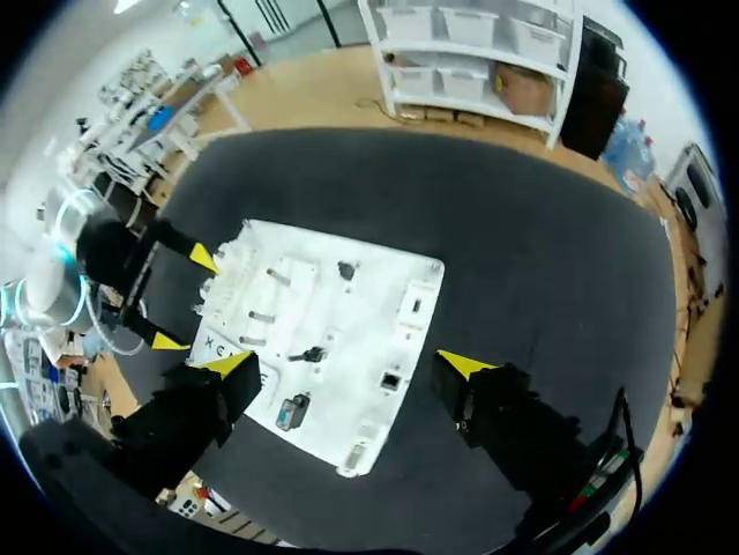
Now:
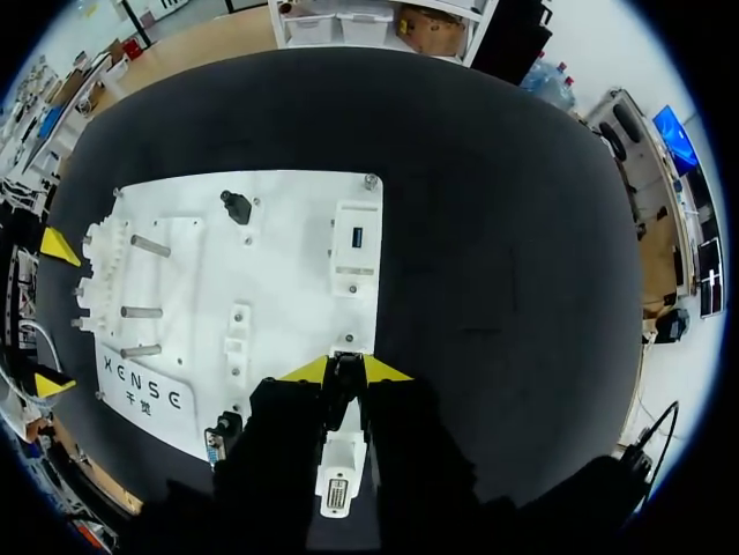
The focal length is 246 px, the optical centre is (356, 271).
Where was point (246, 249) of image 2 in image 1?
[345, 296]
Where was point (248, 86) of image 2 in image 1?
[358, 162]
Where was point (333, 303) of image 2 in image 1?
[392, 343]
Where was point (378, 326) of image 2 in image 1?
[418, 364]
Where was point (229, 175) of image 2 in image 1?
[341, 241]
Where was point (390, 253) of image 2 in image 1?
[438, 319]
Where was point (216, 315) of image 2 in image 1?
[314, 332]
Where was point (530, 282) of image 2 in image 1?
[539, 357]
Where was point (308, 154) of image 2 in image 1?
[398, 237]
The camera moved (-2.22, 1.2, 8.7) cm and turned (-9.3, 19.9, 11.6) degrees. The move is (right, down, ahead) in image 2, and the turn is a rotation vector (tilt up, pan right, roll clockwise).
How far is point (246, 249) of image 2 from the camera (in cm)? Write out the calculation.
Match in image 1: (345, 296)
Lens distortion: too large to triangulate
Estimated depth ~ 16.1 cm
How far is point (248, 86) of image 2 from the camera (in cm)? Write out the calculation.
Match in image 1: (358, 162)
Lens distortion: too large to triangulate
Estimated depth ~ 19.8 cm
